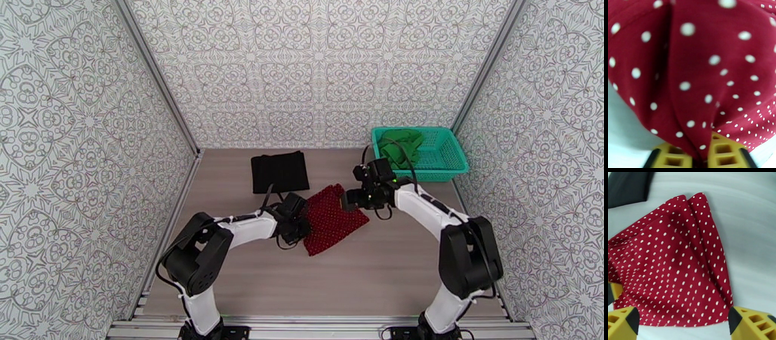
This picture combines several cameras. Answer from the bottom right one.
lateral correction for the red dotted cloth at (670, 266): Left
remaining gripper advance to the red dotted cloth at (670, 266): 0.097 meters
